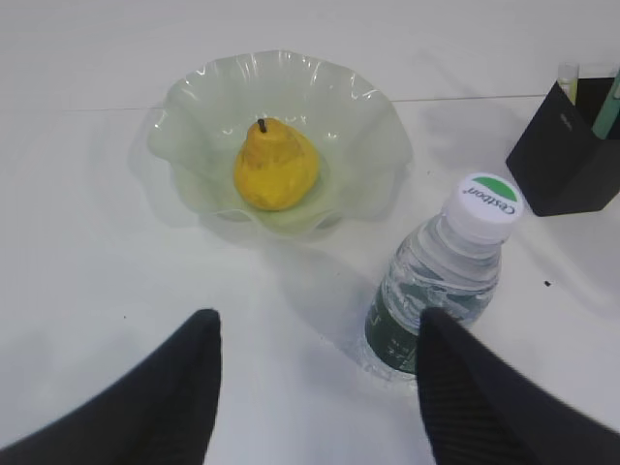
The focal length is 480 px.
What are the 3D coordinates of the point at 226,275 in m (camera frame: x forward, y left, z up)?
(0.379, 0.067, -0.047)

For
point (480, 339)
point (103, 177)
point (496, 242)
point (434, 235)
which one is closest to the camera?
point (496, 242)

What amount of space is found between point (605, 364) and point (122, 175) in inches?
16.76

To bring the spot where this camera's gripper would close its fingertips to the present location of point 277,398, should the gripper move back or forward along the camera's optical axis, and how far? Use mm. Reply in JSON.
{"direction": "forward", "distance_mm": 206}

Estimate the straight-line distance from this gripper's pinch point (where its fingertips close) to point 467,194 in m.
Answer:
0.130

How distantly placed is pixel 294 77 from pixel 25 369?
0.328 meters

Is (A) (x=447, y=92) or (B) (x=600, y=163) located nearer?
(B) (x=600, y=163)

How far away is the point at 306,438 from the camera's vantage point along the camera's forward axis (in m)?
0.313

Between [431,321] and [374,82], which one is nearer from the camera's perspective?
[431,321]

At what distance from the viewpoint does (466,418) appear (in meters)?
0.087

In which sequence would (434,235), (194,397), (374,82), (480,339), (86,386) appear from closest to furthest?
(194,397)
(434,235)
(86,386)
(480,339)
(374,82)

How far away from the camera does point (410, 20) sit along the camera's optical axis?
628mm

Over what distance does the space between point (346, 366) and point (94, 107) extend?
0.349m

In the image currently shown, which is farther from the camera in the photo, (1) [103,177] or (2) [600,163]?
(1) [103,177]

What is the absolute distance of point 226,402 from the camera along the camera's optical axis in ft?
1.056

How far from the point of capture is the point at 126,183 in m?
0.424

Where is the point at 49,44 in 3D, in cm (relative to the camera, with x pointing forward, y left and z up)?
(52.7, 28.5, 18.9)

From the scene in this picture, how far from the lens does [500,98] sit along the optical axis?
552mm

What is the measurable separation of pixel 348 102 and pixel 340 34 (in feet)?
0.588

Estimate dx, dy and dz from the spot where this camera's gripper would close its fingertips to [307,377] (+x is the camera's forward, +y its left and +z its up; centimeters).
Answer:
(21.7, 0.5, -7.8)

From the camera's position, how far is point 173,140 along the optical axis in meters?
0.403

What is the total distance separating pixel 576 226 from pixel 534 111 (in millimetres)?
158

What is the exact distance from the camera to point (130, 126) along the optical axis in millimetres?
465

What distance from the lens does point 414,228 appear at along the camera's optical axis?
427mm

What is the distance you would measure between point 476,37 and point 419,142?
225 millimetres

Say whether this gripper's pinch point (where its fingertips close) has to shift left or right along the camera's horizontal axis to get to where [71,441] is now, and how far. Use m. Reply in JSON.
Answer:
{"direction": "left", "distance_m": 0.036}

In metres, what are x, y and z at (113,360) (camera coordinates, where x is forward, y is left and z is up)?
(0.331, 0.135, -0.099)
